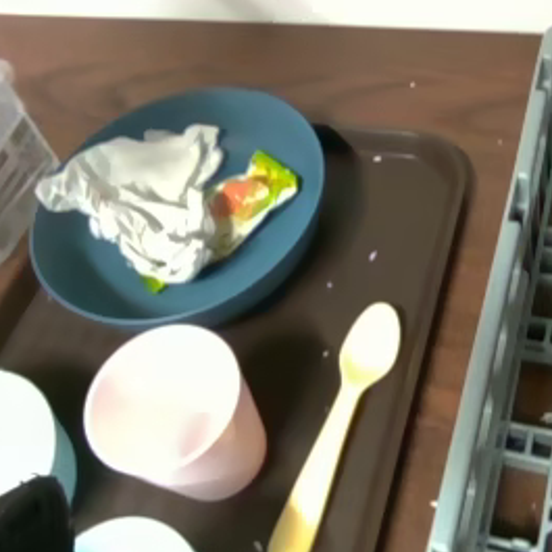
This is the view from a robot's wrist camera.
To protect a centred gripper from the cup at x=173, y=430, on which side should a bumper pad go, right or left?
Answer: left
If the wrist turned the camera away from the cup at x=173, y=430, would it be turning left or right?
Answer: right
